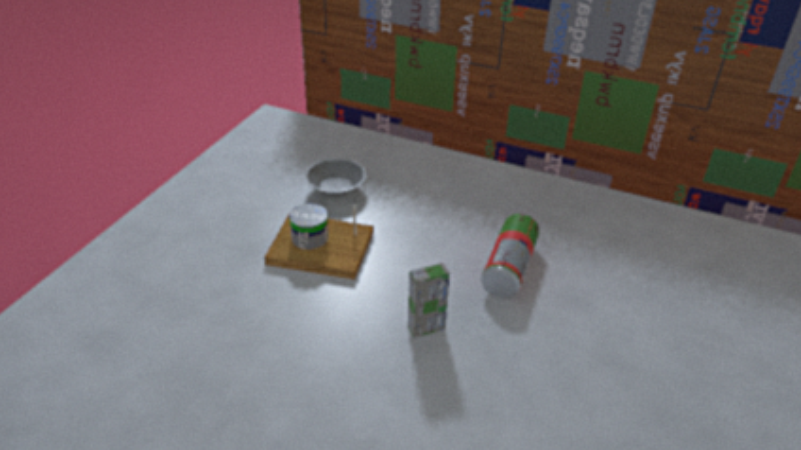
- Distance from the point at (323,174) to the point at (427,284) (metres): 0.39
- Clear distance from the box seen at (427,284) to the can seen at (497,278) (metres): 0.08
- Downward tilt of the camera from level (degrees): 38
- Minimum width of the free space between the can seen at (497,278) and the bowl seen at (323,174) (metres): 0.23
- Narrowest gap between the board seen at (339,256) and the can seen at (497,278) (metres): 0.17
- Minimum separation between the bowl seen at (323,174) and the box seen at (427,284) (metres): 0.28
